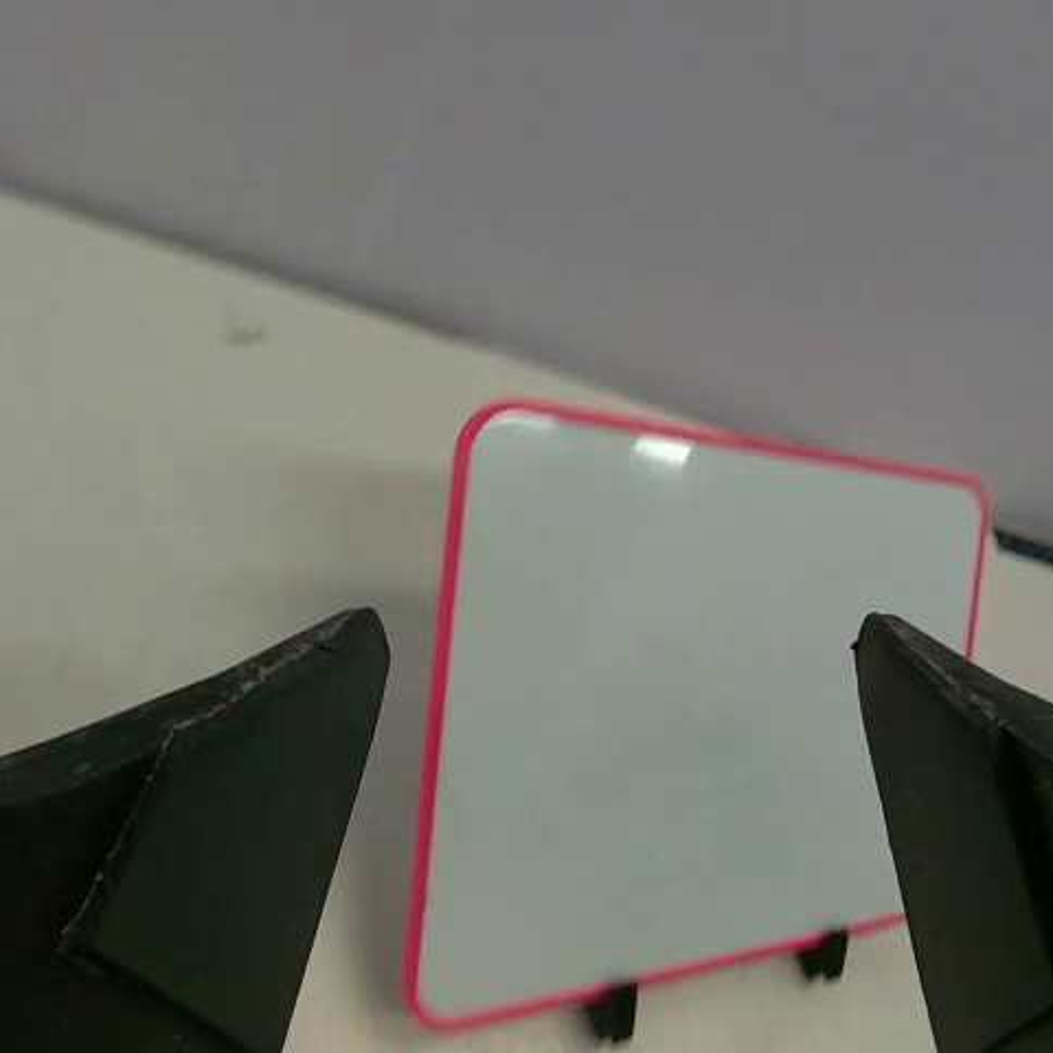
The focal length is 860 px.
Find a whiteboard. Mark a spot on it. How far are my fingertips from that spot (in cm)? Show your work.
Where the fingertips would meet: pixel (616, 632), depth ≈ 14.9 cm
Whiteboard: pixel (652, 801), depth ≈ 43.0 cm
Ahead = object depth − fingertip depth = 43.0 − 14.9 = 28.1 cm
Right of the fingertips ≈ 0.8 cm
Down from the fingertips ≈ 11.7 cm
Total distance = √(ahead² + right² + down²) = √(28.1² + 0.8² + 11.7²) = 30.4 cm
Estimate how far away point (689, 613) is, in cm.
43.3
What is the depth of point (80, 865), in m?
0.07
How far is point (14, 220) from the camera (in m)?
0.51
